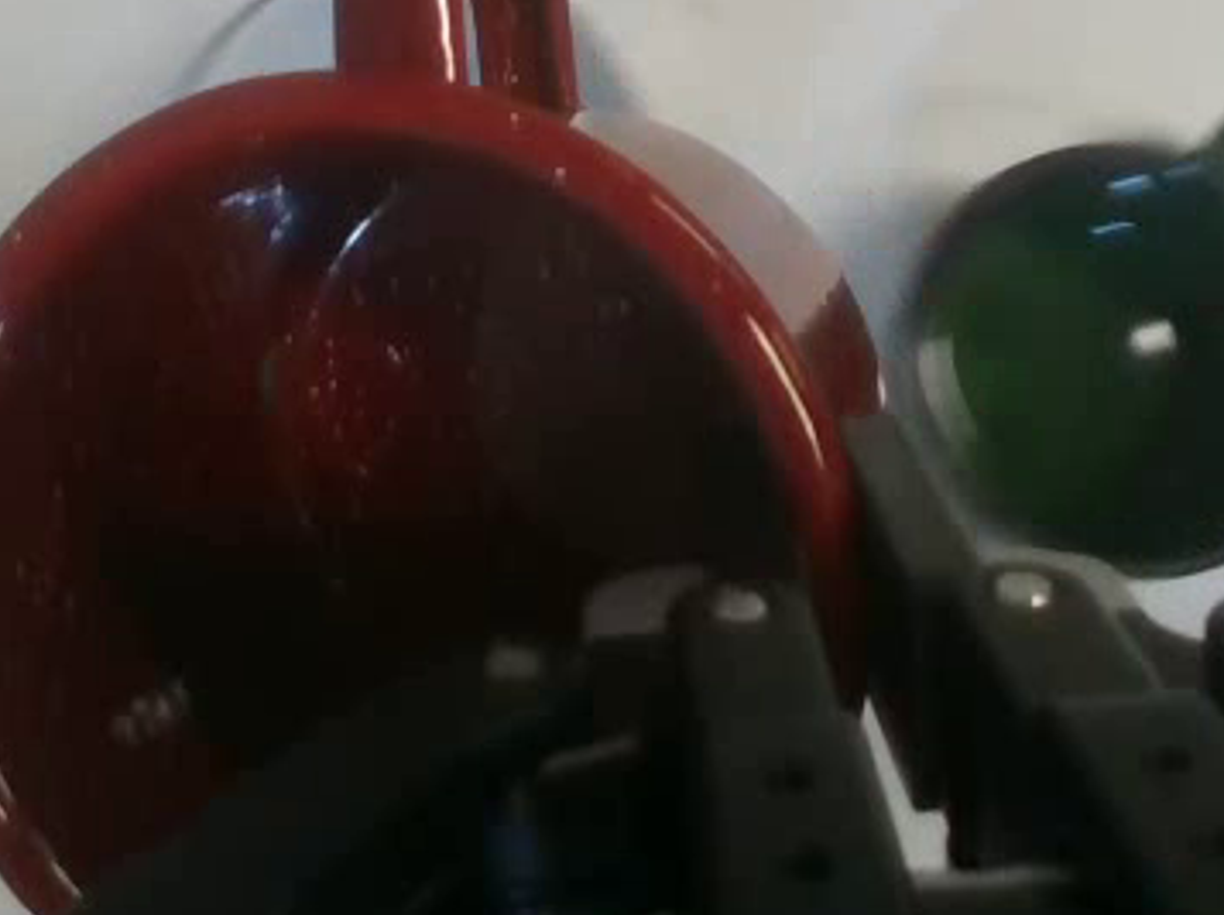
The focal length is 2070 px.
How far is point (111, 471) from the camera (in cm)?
22.2
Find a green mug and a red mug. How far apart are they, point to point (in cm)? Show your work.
Green mug: pixel (1126, 340), depth: about 48.6 cm
Red mug: pixel (365, 364), depth: about 23.9 cm
Difference in the image plane: about 17.0 cm
Depth difference = 48.6 - 23.9 = 24.7 cm
Straight-line distance = sqrt(difference in the image plane^2 + depth difference^2) = sqrt(17.0^2 + 24.7^2) = 30.0 cm
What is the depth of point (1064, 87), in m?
0.513
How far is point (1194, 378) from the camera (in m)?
0.481
